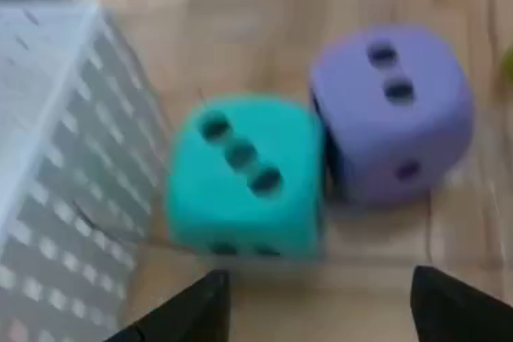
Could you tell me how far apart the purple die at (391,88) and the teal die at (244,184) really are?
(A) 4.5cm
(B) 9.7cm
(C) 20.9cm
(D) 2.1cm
(B)
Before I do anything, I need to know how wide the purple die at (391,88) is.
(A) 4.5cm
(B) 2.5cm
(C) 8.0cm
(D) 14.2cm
(C)
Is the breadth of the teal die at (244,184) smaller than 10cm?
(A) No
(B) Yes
(B)
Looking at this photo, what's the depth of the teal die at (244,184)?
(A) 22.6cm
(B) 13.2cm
(A)
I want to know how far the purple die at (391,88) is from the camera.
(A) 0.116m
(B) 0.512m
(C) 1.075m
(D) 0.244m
(D)
